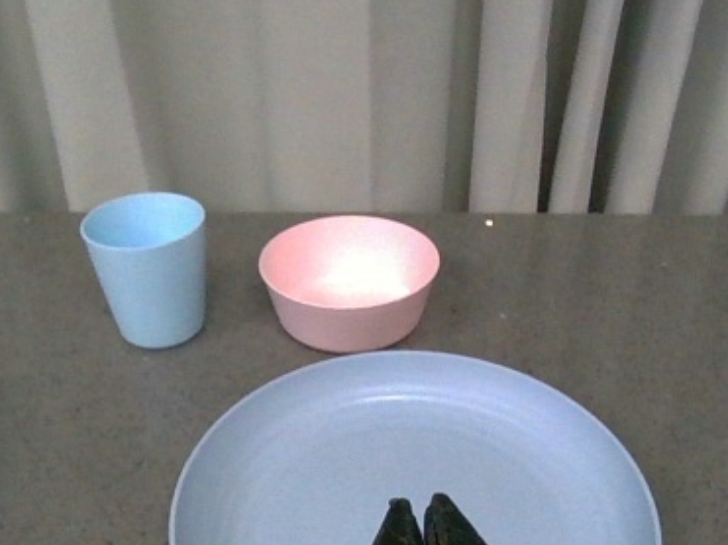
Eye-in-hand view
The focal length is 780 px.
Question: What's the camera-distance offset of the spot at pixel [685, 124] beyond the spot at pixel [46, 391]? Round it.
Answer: ~7 inches.

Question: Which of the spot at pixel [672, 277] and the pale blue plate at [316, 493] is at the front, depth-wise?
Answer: The pale blue plate at [316, 493].

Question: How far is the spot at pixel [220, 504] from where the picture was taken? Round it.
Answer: ~15 inches.

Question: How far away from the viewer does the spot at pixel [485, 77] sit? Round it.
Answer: ~25 inches.

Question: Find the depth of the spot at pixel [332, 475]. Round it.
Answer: ~16 inches.

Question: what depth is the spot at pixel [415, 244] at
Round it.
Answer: ~22 inches.

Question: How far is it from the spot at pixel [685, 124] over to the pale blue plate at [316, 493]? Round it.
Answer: ~18 inches.

